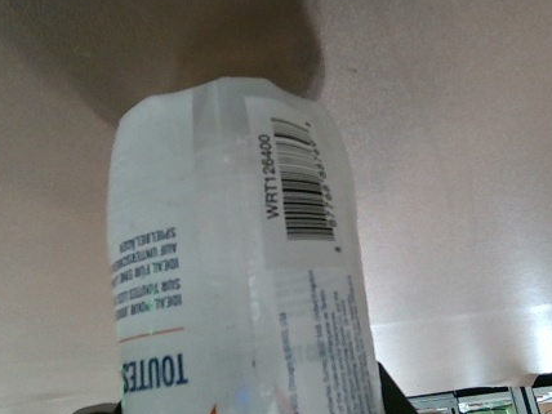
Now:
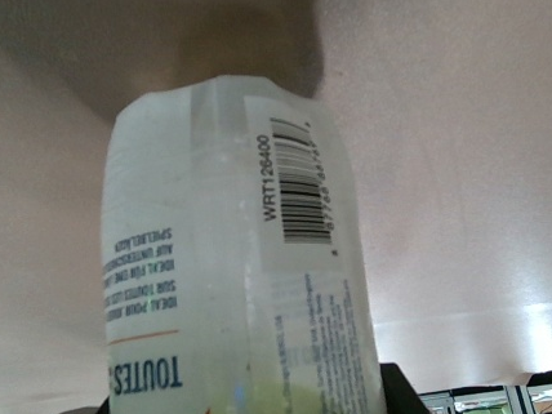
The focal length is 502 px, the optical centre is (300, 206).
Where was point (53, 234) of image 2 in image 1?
[62, 232]
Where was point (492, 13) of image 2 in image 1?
[509, 9]
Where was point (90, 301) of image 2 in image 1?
[97, 300]
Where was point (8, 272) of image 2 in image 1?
[16, 271]
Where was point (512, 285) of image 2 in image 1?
[520, 286]
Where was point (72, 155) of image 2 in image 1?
[83, 153]
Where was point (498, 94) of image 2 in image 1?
[512, 92]
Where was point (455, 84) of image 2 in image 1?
[470, 81]
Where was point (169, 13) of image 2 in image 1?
[184, 9]
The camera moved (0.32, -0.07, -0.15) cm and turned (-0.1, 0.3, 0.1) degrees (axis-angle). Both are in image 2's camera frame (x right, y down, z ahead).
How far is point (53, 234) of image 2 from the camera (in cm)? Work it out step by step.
Same point in image 1: (62, 232)
Lens distortion: small
Corrected for the turn = (62, 232) rotated by (0.1, -0.3, -0.1) degrees = (59, 232)
Disparity in x = 59 − 53 = 6 px, too small to triangulate
Depth ≈ 23.2 cm
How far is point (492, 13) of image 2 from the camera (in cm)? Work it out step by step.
Same point in image 1: (509, 9)
Lens distortion: small
Corrected for the turn = (509, 9) rotated by (0.1, -0.3, -0.1) degrees = (506, 8)
Disparity in x = 506 − 492 = 14 px
Pixels from centre = 506 − 300 = 206 px
Depth = (focal length × move right − pixels from centre × move ahead) / disparity = (502 × 0.32 − 206 × (-0.15)) / 14 = (160.64 − (-30.9)) / 14 = 191.54 / 14 = 13.7 cm
